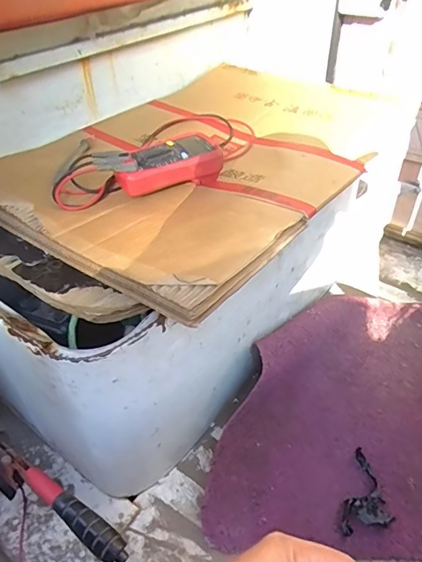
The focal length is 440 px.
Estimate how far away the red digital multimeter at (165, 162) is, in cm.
54.6
